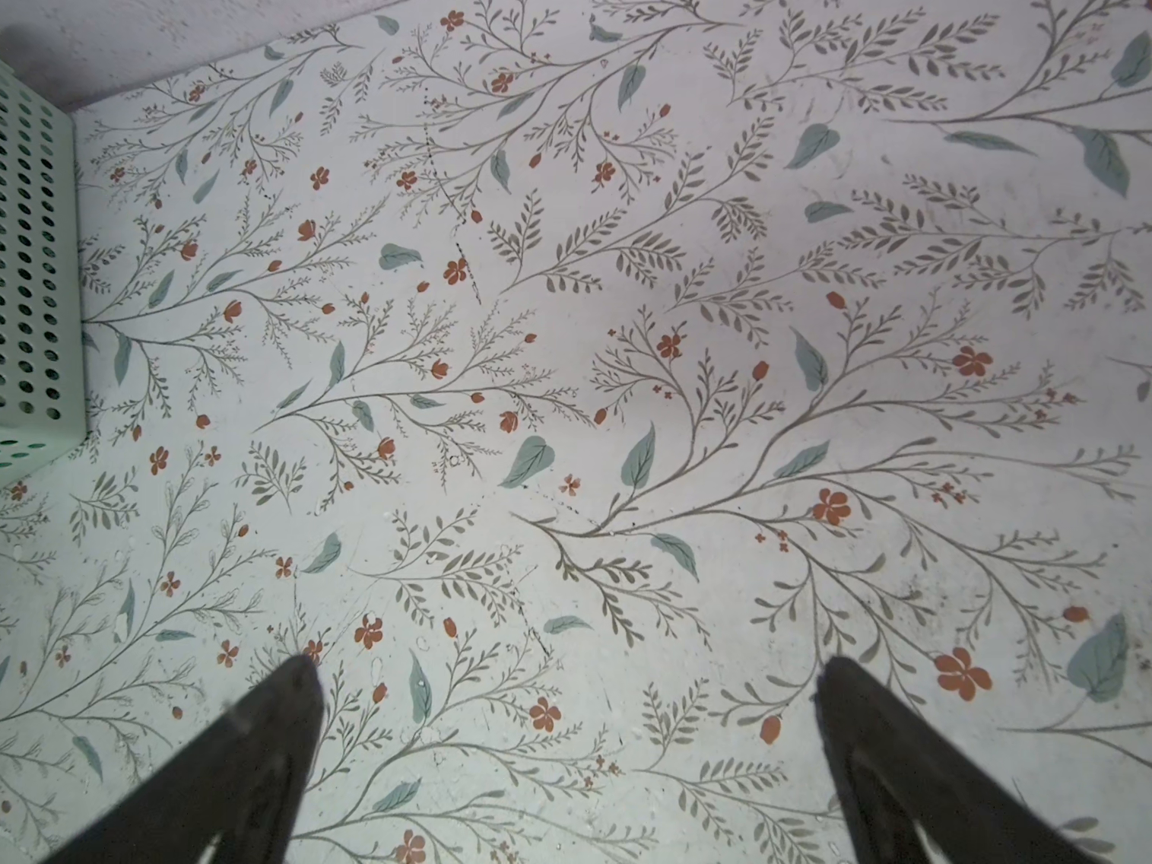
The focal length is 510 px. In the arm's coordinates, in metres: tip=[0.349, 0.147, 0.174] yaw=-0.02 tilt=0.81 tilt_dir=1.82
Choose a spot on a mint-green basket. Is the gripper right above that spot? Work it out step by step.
Mint-green basket: at (7, 418)
Going straight down, the gripper lands at: (664, 621)
Gap right in the image ≈ -0.401 m
Gap up in the image ≈ 0.105 m
Image right, in the arm's axes = (cos(yaw), sin(yaw)) = (cos(-0.02), sin(-0.02)) = (1.000, -0.020)
Image up, in the arm's axes = (-sin(yaw), cos(yaw)) = (0.020, 1.000)
Move = gap right · image right + gap up · image up = -0.401 · (1.000, -0.020) + 0.105 · (0.020, 1.000) = (-0.399, 0.113) m
Goal = tip + move = (0.349, 0.147) + (-0.399, 0.113) = (-0.050, 0.260) m
Distance to move = √((-0.399)² + 0.113²) = 0.415 m
Lined up (within 0.02 m)? 0.415 ≥ 0.02, so no
